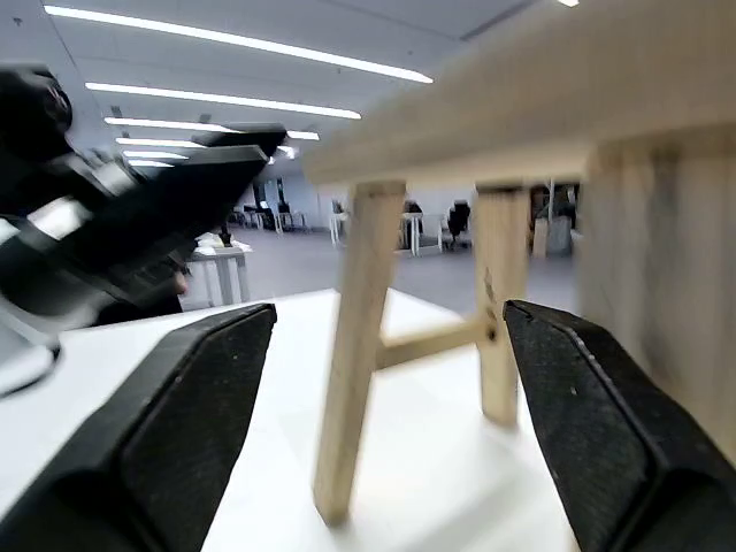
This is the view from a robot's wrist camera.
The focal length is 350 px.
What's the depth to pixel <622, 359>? Approx. 2.4 inches.
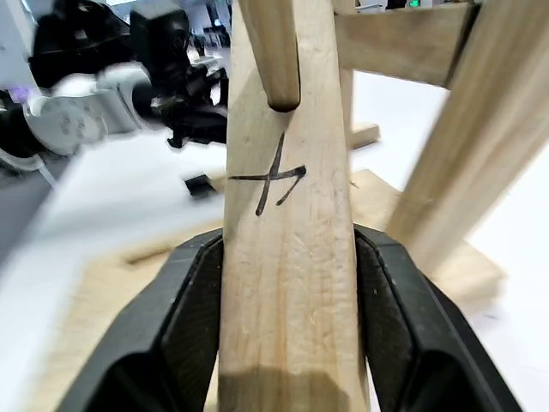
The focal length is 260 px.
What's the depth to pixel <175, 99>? Approx. 9.0 inches.
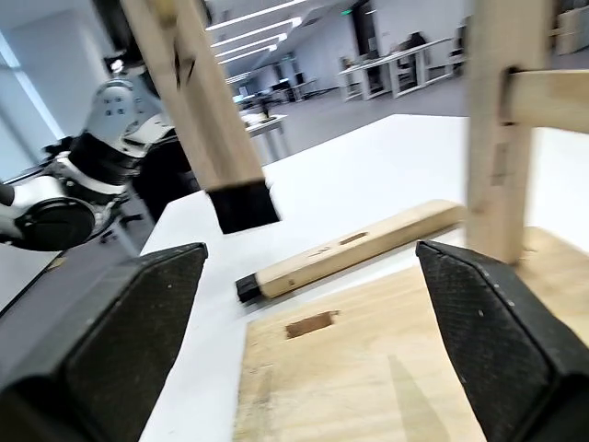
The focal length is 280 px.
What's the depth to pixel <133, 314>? Approx. 2.5 inches.
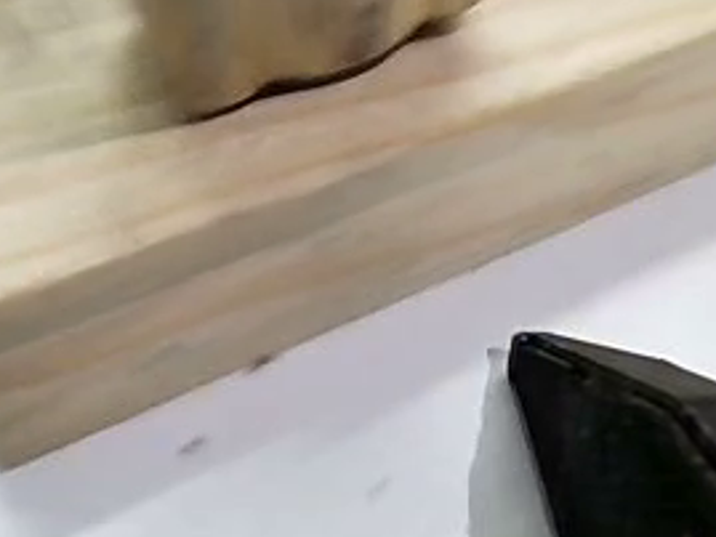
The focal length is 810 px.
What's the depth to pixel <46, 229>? Approx. 3.0 inches.
